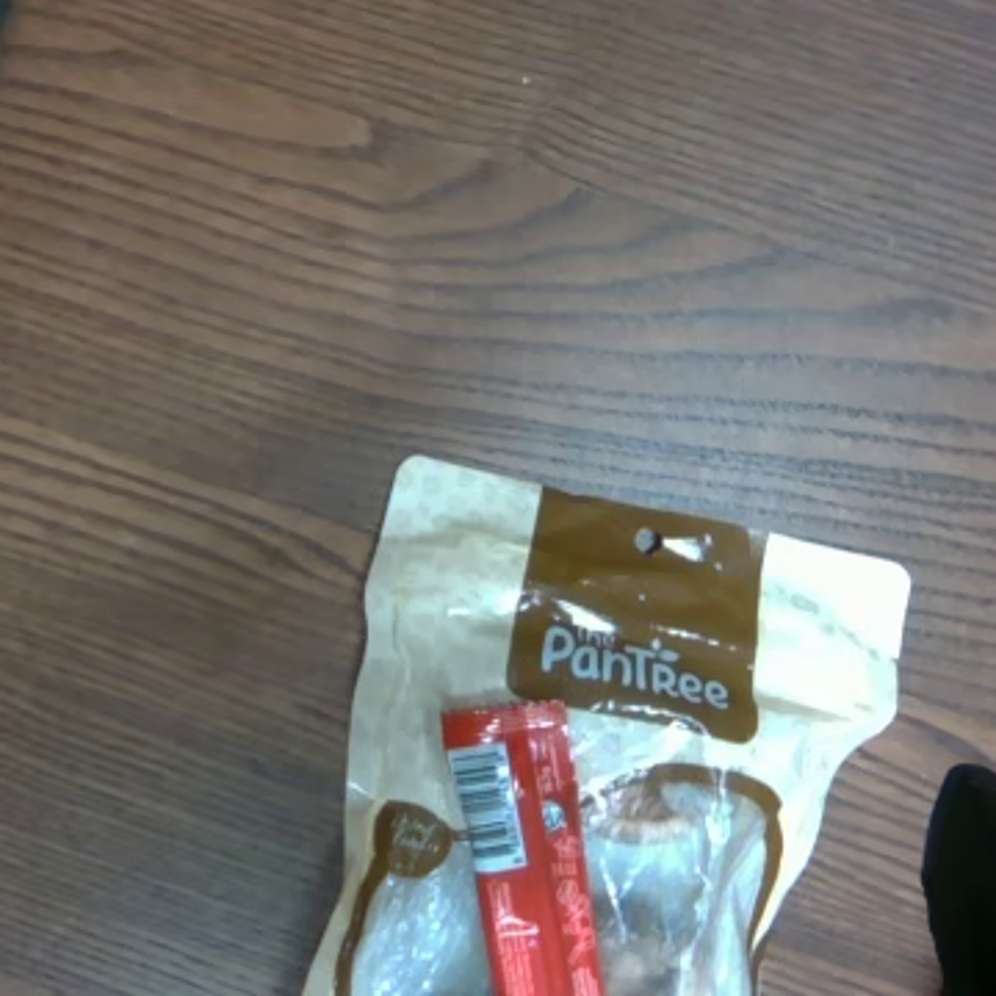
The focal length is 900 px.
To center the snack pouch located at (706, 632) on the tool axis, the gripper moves 3.0 inches to the right and 2.9 inches down.
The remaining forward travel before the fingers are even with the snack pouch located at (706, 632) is 5.7 inches.
